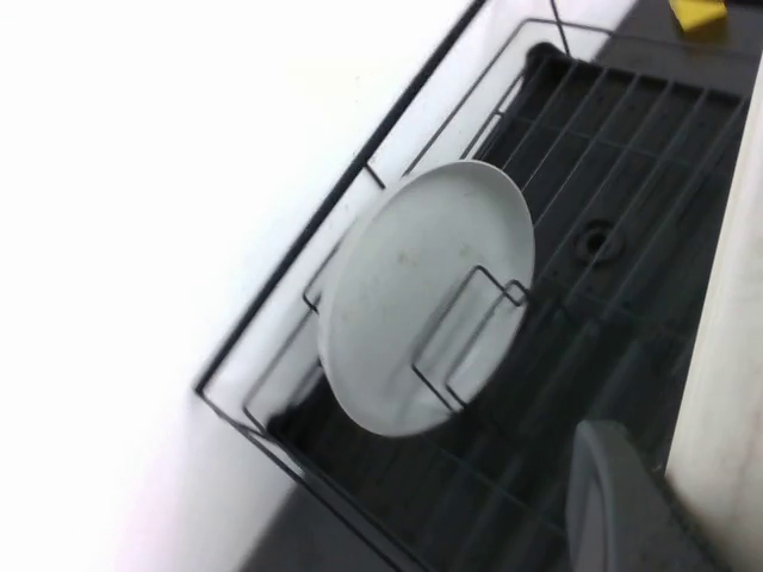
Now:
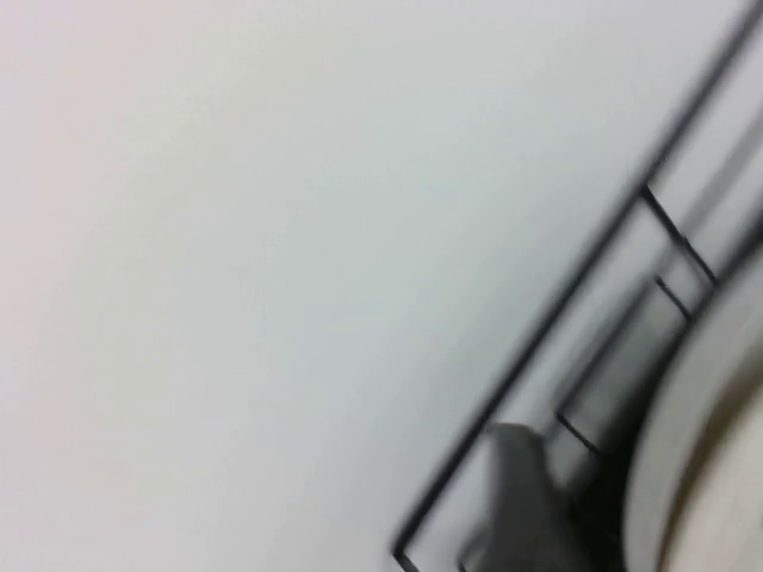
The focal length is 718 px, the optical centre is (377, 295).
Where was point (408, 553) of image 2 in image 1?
[207, 390]
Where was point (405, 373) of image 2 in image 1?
[207, 267]
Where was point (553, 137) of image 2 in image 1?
[300, 126]
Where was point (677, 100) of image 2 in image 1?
[380, 111]
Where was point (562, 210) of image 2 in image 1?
[308, 172]
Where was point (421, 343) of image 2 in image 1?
[217, 248]
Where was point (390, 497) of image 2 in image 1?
[197, 351]
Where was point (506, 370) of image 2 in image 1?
[274, 273]
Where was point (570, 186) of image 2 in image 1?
[312, 157]
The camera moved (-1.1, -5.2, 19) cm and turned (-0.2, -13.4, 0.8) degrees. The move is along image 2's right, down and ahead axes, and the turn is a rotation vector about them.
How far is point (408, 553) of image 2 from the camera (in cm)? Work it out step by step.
In image 1: (207, 390)
Lens distortion: small
Corrected for the turn = (207, 390) rotated by (0.2, 13.4, -0.8) degrees = (379, 386)
Disparity in y = 386 - 553 = -167 px
Pixels from centre = 386 - 295 = 91 px
Depth = (focal length * move down - pixels from centre * move ahead) / disparity = (718 * (-5.2) - 91 * 19) / (-167) = (-3733.6 - 1729) / (-167) = -5462.6 / (-167) = 32.7 cm
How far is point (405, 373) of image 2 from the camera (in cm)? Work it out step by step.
In image 1: (207, 267)
Lens distortion: small
Corrected for the turn = (207, 267) rotated by (0.2, 13.4, -0.8) degrees = (378, 266)
Disparity in y = 266 - 373 = -107 px
Pixels from centre = 266 - 295 = -29 px
Depth = (focal length * move down - pixels from centre * move ahead) / disparity = (718 * (-5.2) - (-29) * 19) / (-107) = (-3733.6 - (-551)) / (-107) = -3182.6 / (-107) = 29.7 cm
